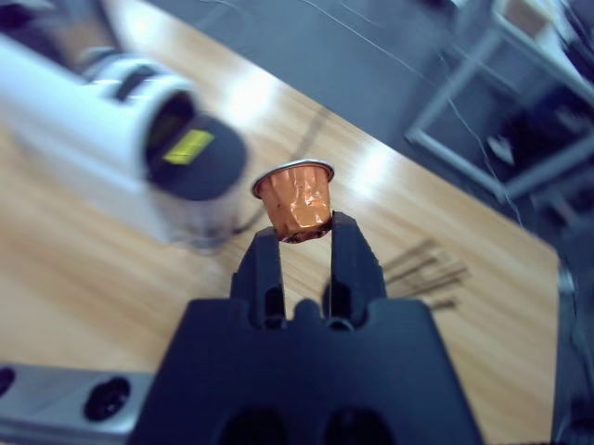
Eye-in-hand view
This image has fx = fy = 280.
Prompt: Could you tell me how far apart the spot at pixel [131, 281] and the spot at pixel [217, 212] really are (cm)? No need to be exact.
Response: 17

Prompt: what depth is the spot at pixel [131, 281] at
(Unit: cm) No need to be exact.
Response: 35

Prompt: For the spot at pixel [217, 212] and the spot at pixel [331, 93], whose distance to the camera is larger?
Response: spot at pixel [331, 93]

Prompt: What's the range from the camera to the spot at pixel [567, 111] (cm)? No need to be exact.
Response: 150

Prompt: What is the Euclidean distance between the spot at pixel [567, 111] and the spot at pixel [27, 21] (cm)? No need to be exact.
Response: 220

